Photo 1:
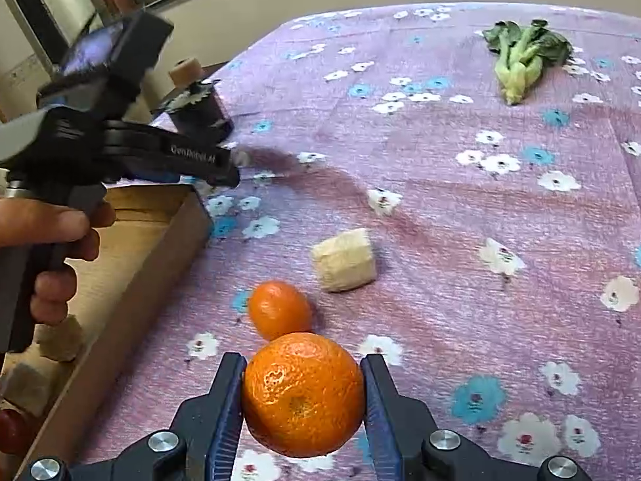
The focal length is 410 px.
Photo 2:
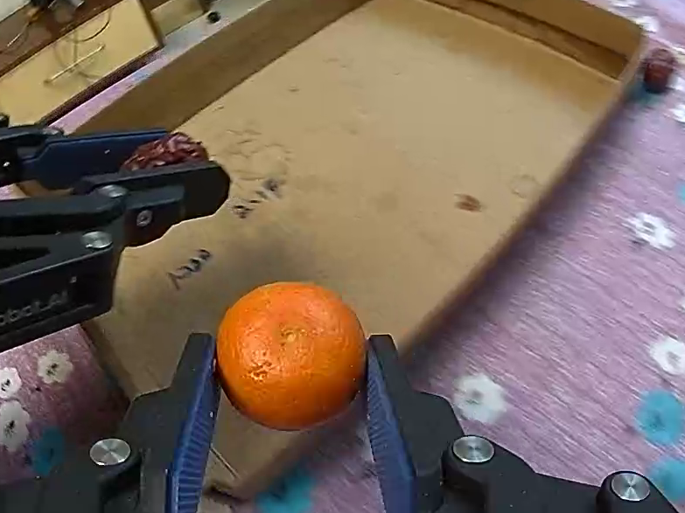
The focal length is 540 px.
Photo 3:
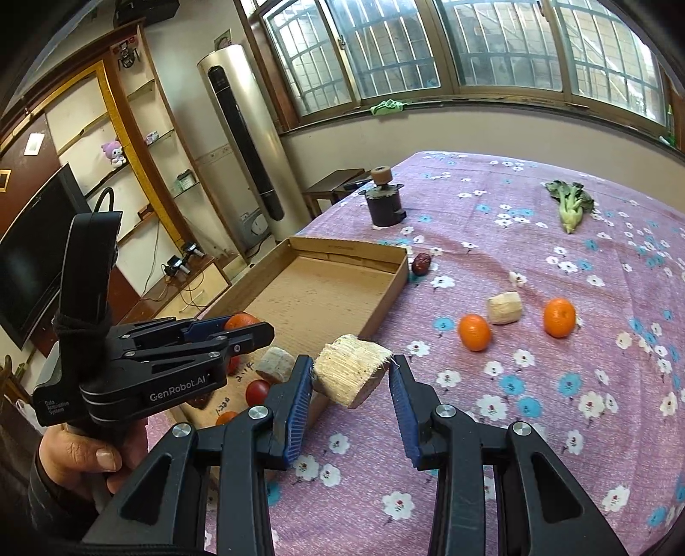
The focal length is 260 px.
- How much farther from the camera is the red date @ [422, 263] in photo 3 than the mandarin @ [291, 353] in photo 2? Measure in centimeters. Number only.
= 20.3
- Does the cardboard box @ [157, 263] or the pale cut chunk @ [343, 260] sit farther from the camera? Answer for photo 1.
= cardboard box
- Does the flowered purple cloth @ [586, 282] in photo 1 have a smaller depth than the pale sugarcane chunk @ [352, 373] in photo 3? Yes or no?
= no
